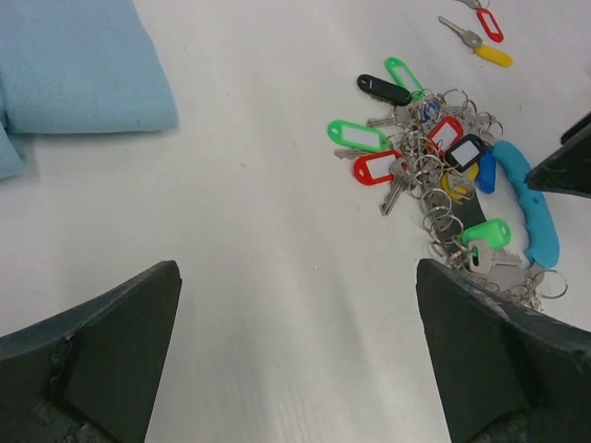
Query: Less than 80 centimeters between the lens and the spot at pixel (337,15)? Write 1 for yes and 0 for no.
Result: 1
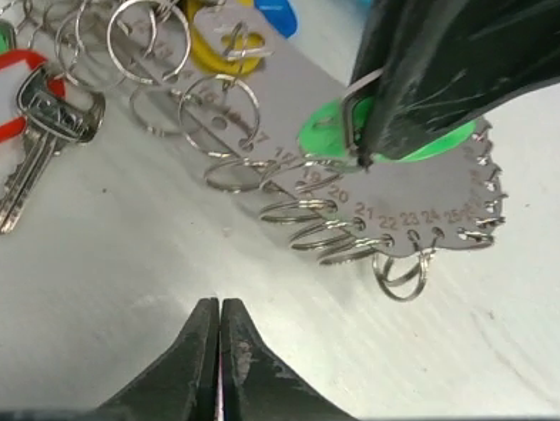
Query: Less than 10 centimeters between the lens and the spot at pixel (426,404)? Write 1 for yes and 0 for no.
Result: 0
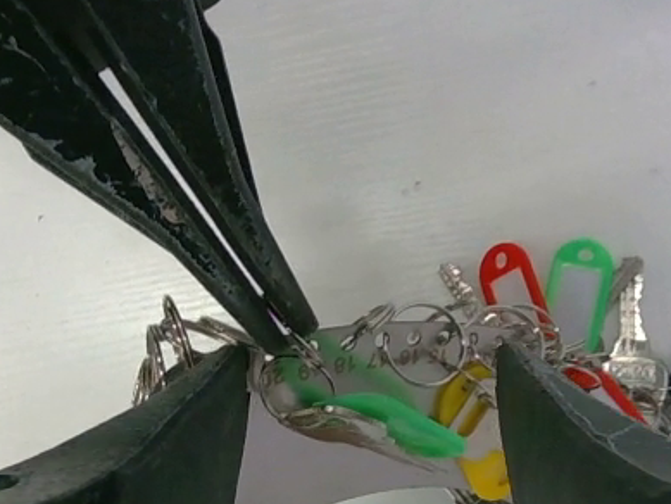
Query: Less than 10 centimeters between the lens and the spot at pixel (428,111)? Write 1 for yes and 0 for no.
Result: 0
